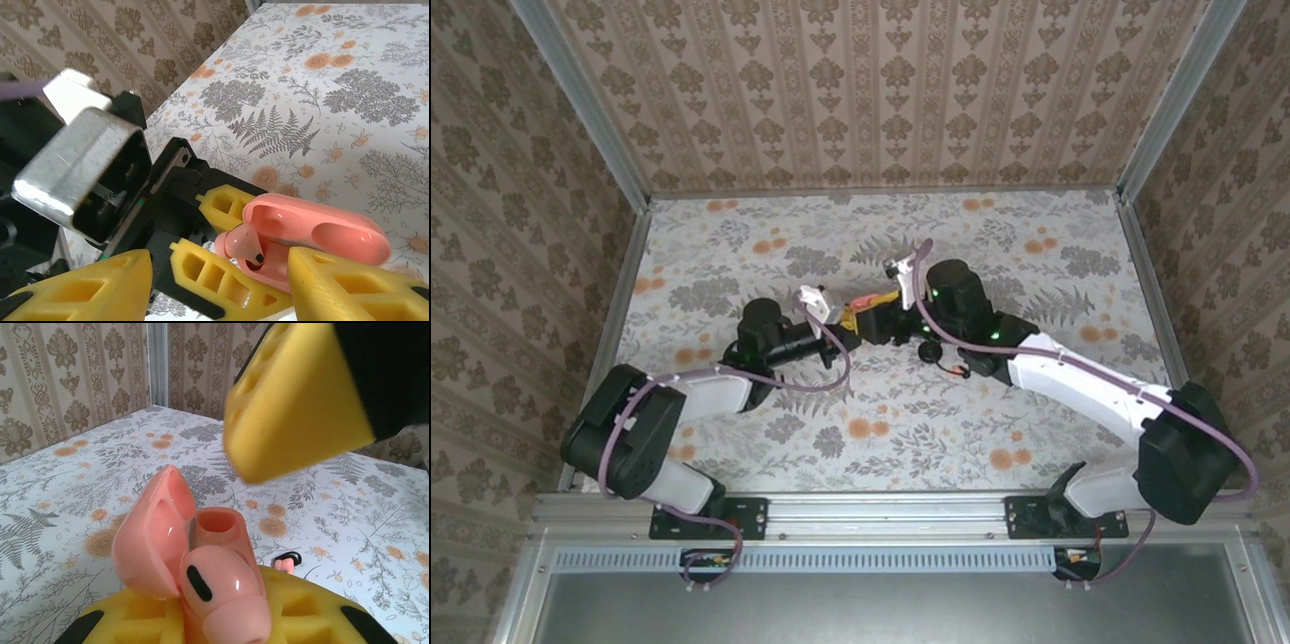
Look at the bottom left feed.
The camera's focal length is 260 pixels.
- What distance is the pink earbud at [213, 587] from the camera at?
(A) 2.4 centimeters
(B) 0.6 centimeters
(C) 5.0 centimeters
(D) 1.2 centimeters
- (C) 5.0 centimeters
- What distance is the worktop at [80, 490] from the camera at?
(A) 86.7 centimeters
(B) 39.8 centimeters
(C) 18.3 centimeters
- (B) 39.8 centimeters
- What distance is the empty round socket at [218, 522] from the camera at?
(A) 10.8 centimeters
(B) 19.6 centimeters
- (A) 10.8 centimeters
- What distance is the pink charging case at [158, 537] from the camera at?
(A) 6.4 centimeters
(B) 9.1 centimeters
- (A) 6.4 centimeters
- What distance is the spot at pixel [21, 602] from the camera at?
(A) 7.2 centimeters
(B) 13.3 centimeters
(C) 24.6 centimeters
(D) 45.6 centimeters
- (C) 24.6 centimeters
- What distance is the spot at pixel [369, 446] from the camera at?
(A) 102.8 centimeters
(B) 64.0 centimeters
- (B) 64.0 centimeters
